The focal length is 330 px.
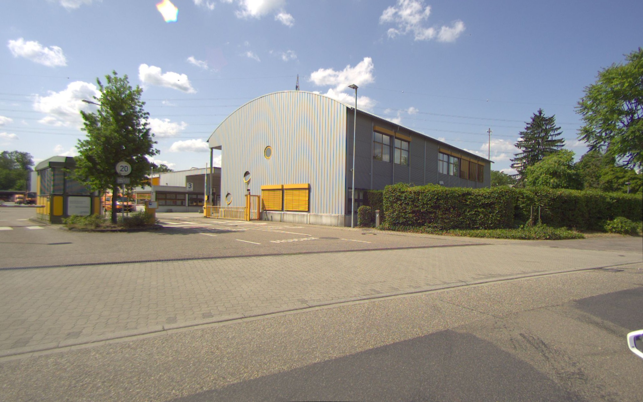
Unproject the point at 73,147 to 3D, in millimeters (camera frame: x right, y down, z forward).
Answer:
(-11390, -2458, 15019)

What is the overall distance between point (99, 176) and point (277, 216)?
12.0 metres

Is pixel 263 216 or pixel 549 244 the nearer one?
pixel 549 244

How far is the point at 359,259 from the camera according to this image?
8707 millimetres

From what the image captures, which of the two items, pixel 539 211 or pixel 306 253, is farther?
pixel 539 211

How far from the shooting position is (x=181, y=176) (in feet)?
145

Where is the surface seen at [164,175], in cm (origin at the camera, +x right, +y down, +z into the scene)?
(-2312, -390, 4793)

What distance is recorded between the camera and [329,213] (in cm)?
2108

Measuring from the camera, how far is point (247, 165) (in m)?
27.4

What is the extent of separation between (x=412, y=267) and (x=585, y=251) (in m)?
7.84

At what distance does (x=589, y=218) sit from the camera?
19932 mm

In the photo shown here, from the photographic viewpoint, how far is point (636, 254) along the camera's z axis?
36.5 ft

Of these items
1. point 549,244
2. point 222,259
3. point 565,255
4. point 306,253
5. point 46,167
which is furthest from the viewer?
point 46,167

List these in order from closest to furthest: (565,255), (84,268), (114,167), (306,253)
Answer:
(84,268), (306,253), (565,255), (114,167)

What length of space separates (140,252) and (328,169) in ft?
45.9

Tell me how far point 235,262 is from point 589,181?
53198 millimetres

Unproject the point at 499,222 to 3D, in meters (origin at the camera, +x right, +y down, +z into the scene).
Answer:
(8.75, 0.94, 16.49)

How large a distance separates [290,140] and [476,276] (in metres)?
18.5

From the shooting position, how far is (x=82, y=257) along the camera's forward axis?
8.03 m

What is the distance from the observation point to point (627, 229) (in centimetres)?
1866

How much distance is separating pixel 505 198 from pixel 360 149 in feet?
30.4

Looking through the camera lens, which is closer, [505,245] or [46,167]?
[505,245]

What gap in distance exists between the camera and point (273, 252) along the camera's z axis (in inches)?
375
